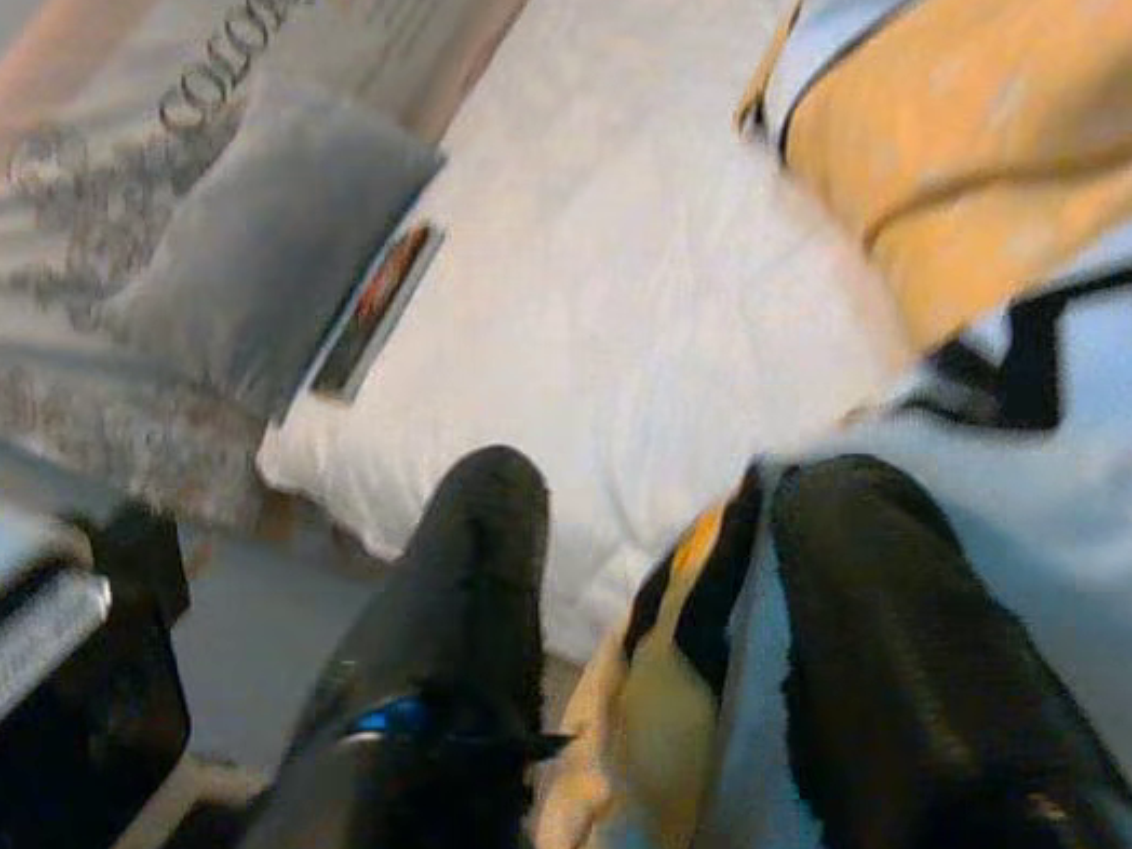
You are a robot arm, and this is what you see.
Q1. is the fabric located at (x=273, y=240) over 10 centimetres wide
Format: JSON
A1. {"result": true}

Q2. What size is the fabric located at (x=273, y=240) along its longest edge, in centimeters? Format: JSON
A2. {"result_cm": 38.9}

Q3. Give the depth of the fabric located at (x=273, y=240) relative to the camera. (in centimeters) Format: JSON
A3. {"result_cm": 98.7}

